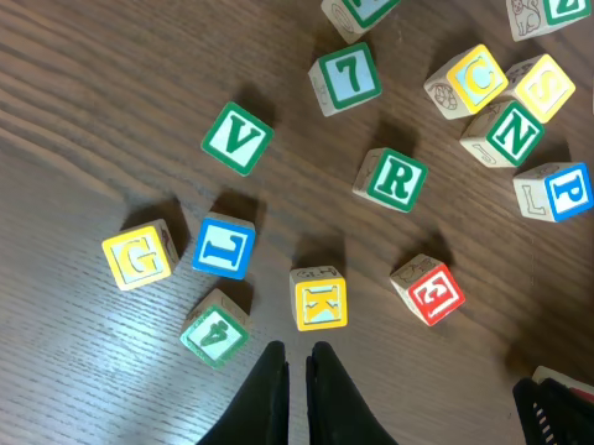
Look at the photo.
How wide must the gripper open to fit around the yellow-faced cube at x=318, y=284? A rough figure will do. Approx. 32 mm.
